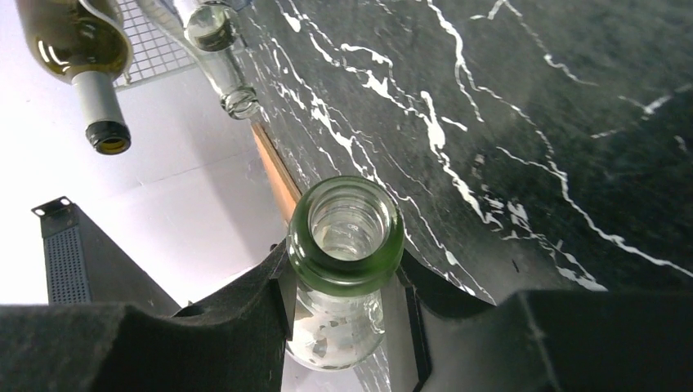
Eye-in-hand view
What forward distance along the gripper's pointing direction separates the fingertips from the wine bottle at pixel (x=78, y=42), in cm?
I'd say 21.2 centimetres.

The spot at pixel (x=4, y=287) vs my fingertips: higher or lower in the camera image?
In the camera image, the spot at pixel (x=4, y=287) appears lower than the fingertips.

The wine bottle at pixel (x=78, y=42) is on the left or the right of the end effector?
Should be left.

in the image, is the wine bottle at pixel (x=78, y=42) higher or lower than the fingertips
In the image, the wine bottle at pixel (x=78, y=42) appears higher than the fingertips.

